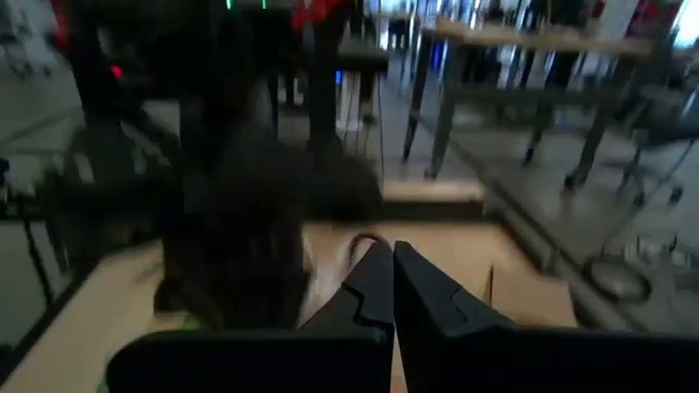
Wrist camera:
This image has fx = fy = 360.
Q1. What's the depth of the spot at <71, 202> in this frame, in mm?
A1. approx. 134 mm

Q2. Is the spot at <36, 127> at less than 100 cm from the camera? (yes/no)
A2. no

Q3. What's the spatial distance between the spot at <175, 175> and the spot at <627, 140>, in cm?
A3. approx. 345.1 cm

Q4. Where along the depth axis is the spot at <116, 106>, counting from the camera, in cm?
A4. approx. 54.8 cm

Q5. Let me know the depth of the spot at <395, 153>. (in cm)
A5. approx. 301.2 cm

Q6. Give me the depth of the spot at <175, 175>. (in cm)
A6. approx. 16.2 cm

